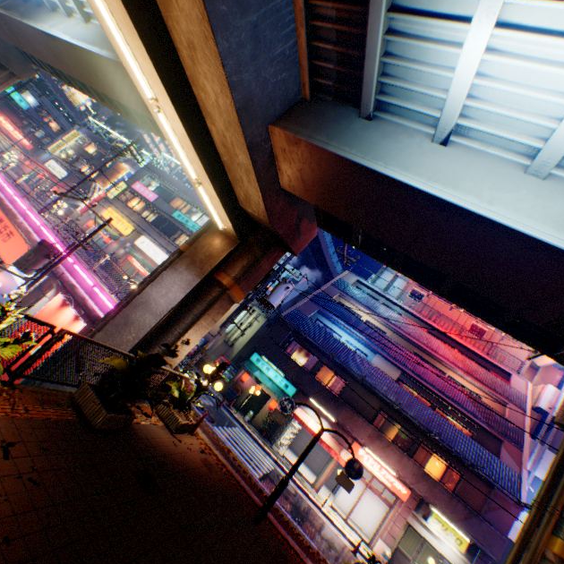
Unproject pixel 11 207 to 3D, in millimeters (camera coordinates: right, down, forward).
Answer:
(-17689, -4879, 18539)

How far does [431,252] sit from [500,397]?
22.0 metres

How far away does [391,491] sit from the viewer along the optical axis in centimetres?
1806

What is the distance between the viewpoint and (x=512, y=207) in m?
4.96

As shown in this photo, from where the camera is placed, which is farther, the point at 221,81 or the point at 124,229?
the point at 124,229

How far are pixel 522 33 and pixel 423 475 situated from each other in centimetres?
2022

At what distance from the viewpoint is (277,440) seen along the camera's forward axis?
21.2 metres

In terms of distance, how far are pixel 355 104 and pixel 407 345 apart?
23.1 m

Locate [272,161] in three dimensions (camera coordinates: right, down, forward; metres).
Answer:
(-0.27, -3.29, 7.81)

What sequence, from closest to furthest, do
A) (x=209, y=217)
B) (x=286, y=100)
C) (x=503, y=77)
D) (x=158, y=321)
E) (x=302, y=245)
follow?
(x=503, y=77) → (x=286, y=100) → (x=158, y=321) → (x=302, y=245) → (x=209, y=217)

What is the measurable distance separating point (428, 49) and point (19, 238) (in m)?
22.0

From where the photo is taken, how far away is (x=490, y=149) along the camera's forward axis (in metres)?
5.58

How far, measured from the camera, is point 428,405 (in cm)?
2128

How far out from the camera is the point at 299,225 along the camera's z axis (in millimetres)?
10928

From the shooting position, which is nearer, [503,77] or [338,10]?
[503,77]

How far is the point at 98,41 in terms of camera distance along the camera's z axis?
11227mm

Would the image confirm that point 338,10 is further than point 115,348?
No

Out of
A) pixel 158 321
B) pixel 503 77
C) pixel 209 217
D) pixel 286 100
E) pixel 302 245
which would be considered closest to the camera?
pixel 503 77

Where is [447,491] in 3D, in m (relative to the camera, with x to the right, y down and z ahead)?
(9.37, 11.89, 16.41)

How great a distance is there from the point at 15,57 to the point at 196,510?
36814mm

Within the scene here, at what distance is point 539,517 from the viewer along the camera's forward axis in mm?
7346

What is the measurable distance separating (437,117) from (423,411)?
1876 centimetres

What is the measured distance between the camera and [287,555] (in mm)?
8042
